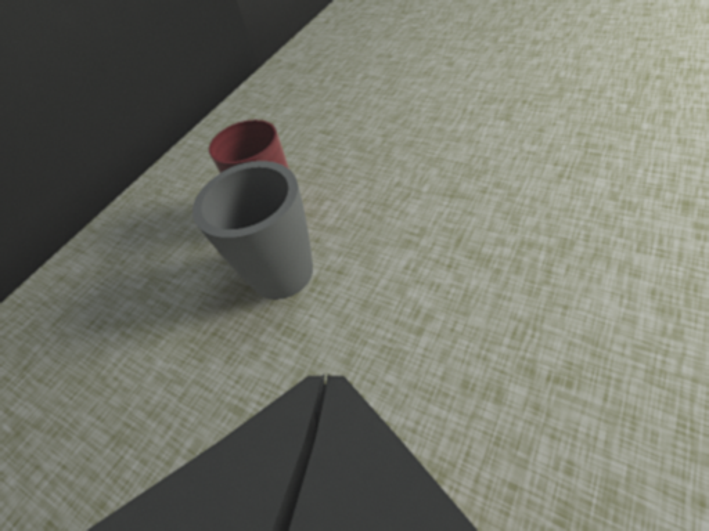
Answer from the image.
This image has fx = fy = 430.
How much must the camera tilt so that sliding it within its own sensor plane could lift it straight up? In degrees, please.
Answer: 51
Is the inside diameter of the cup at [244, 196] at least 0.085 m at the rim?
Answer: no
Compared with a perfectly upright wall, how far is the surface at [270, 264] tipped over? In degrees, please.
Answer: 7
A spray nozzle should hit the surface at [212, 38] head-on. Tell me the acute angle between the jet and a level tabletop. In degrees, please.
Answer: 0
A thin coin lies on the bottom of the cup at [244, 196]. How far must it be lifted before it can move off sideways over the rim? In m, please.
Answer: 0.057
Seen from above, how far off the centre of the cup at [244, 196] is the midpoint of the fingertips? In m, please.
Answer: 0.121
